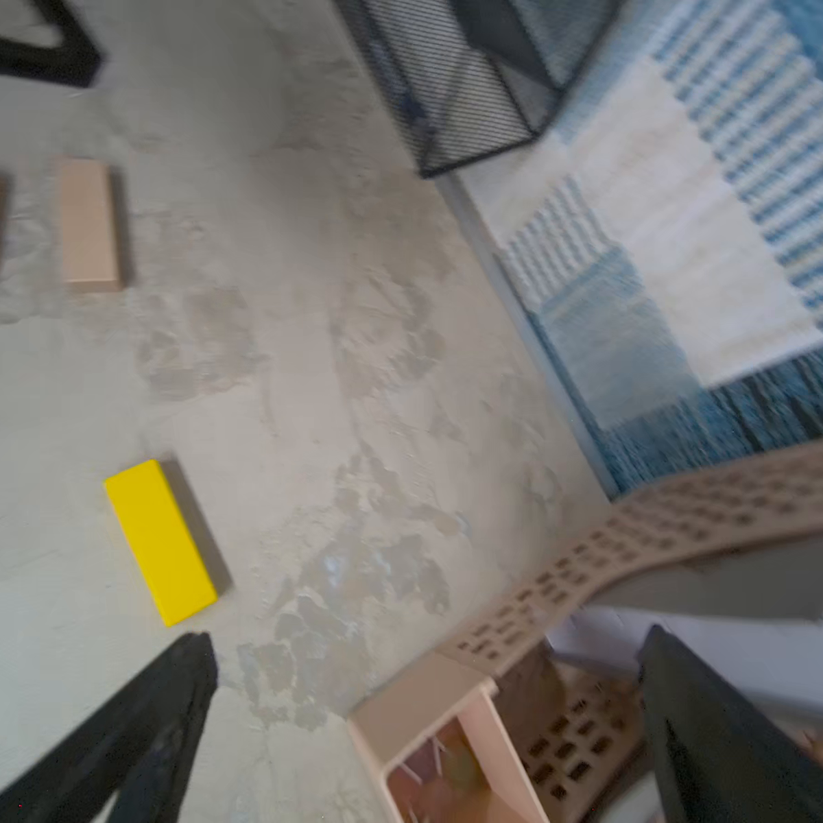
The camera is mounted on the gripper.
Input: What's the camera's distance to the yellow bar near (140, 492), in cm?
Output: In this image, the depth of the yellow bar near (140, 492) is roughly 28.0cm.
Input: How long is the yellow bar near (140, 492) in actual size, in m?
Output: The longest side of the yellow bar near (140, 492) is approximately 0.090m.
